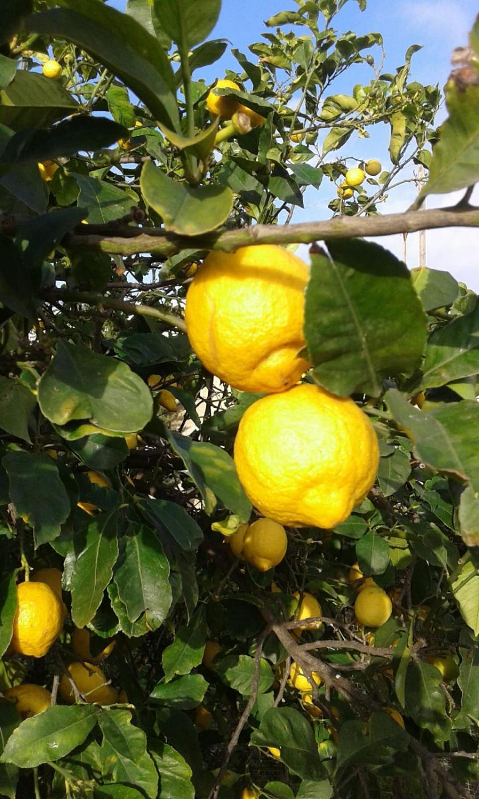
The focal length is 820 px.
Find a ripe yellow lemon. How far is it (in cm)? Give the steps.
Pixel: (249, 316)
Opposite edges: (243, 247), (257, 390)
Span in pixels = √((257 - 243)² + (390 - 247)²) = 144 px
True span ≈ 7.6 cm
Depth = focal length · true span / span in pixels = 820 · 7.6 / 144 = 43.3 cm
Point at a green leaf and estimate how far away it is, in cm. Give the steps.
Pixel: (361, 317)
Opposite edges: (354, 239), (368, 392)
Span in pixels = √((368 - 354)² + (392 - 239)²) = 154 px
True span ≈ 7.4 cm
Depth = focal length · true span / span in pixels = 820 · 7.4 / 154 = 39.4 cm
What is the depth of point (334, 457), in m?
0.42
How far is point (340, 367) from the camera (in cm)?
41.0
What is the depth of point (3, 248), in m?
0.48
